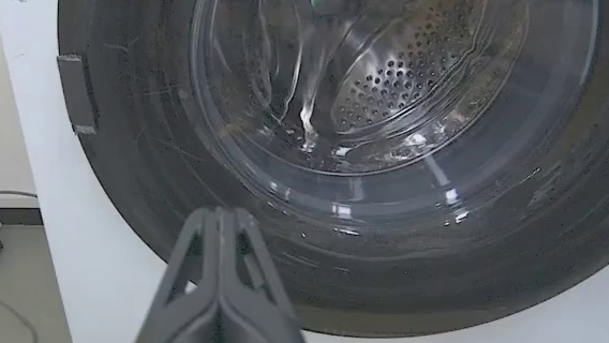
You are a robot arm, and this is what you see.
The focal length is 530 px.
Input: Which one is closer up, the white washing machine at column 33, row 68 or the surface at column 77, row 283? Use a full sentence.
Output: Depth-wise, of the white washing machine at column 33, row 68 and the surface at column 77, row 283, the nearer is the white washing machine at column 33, row 68.
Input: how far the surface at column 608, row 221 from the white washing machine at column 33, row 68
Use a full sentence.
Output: Taking depth into account, the surface at column 608, row 221 and the white washing machine at column 33, row 68 are 0.481 m apart.
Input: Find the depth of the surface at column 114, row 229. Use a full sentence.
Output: The distance from the camera to the surface at column 114, row 229 is 0.479 m.
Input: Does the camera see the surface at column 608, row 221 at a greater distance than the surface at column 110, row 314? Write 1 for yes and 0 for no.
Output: 0
